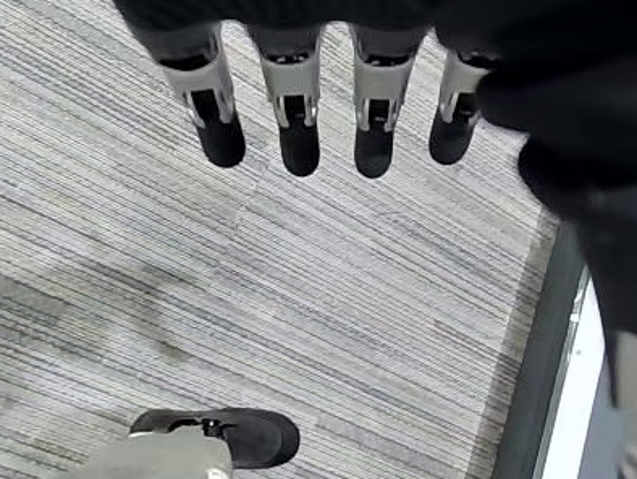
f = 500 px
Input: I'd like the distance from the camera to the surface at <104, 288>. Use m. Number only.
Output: 0.605
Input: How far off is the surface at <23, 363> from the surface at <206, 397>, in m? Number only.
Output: 0.191
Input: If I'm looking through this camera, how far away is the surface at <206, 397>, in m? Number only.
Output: 0.603
